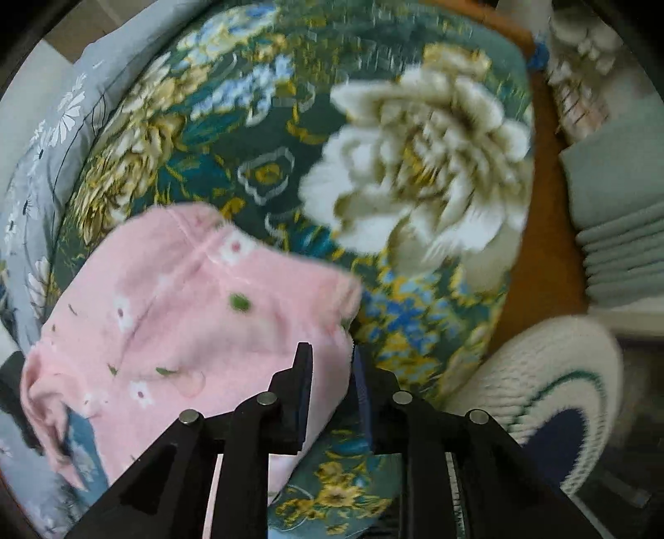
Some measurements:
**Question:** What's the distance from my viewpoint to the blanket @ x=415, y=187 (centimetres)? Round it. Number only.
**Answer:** 20

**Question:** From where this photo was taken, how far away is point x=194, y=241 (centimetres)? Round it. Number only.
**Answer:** 19

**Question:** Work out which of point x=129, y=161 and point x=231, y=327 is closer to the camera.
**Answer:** point x=231, y=327

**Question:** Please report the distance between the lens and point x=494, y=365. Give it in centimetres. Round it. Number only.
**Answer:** 17

